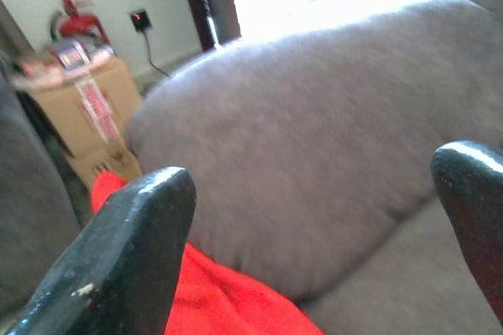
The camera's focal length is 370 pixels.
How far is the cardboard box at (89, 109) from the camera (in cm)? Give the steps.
Actual size ≈ 22.4 cm
Edges: (53, 126), (136, 89)
Apparent size = sqrt((136 - 53)^2 + (126 - 89)^2) = 91 px
Distance from the camera = focal length * actual size / apparent size = 370 * 22.4 / 91 = 91.1 cm
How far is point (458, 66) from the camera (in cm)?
38.7
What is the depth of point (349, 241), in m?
0.315
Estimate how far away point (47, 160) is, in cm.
78.1
